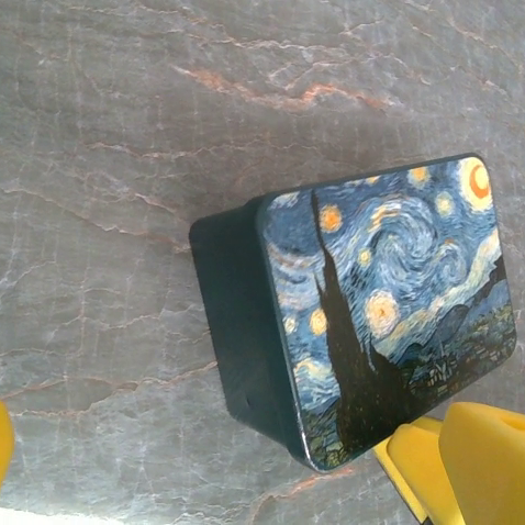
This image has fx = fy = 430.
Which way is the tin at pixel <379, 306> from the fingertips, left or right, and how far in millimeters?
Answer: 75 mm right
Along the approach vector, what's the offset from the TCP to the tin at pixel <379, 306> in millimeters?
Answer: about 112 mm
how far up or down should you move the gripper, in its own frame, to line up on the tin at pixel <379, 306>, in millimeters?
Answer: 39 mm down
